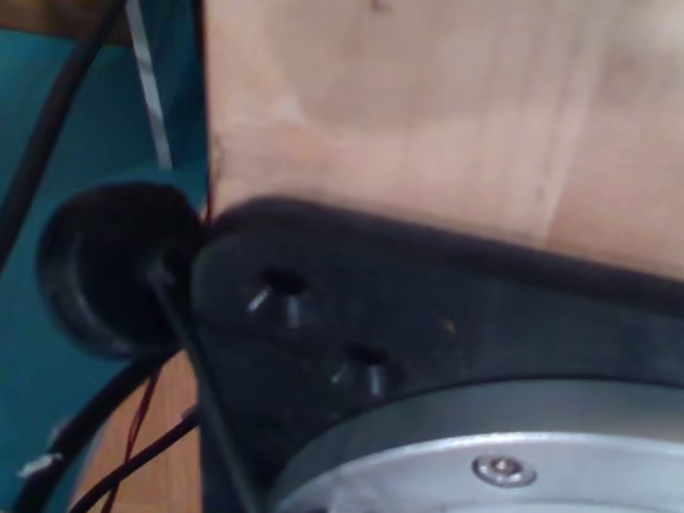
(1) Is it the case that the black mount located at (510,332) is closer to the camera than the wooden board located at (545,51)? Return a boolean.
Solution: false
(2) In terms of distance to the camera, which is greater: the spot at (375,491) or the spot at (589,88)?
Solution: the spot at (375,491)
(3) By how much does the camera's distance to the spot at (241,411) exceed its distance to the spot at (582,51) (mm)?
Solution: ~57 millimetres
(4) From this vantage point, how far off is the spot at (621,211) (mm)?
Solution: ~128 millimetres
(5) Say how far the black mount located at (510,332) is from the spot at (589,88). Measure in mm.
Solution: ~38 millimetres
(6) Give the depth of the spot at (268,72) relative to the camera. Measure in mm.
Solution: ~123 millimetres
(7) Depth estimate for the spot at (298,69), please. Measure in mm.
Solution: ~122 millimetres
